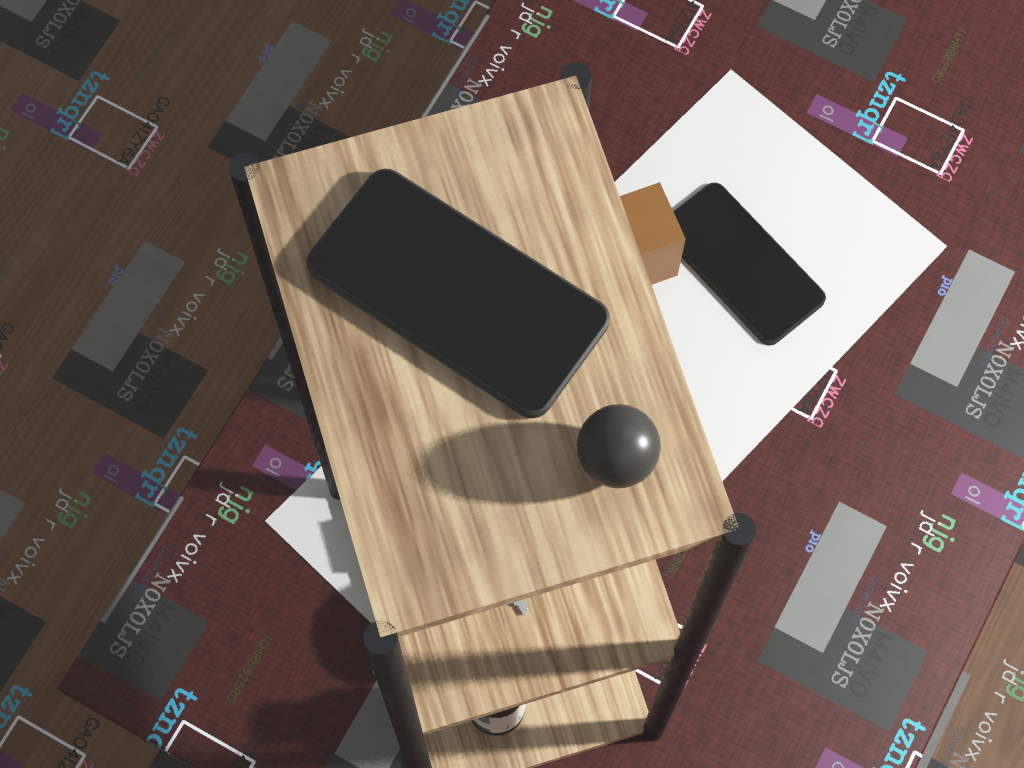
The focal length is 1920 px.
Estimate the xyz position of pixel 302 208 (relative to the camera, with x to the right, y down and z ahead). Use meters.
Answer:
(-0.114, -0.095, 1.043)

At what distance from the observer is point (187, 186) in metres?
2.619

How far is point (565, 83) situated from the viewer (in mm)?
1069

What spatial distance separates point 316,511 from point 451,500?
665 mm

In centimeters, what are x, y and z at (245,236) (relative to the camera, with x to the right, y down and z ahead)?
(-36.1, -20.0, 259.4)

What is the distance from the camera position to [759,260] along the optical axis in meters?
1.706

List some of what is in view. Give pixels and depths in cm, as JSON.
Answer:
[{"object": "ball", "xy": [618, 446], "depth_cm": 95.4}]

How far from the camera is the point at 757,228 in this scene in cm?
171.6

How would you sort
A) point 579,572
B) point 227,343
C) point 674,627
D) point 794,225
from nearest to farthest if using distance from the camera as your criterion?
point 579,572 → point 674,627 → point 794,225 → point 227,343

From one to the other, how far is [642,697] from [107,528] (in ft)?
3.564

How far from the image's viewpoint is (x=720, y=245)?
5.613 ft

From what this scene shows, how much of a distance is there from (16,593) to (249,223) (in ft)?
4.765

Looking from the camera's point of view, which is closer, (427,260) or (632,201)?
(427,260)

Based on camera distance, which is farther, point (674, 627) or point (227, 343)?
point (227, 343)

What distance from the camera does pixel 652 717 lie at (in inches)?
58.50

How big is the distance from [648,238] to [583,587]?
0.439 m

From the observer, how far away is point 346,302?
1.024 meters

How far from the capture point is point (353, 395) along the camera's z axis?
100.7 centimetres
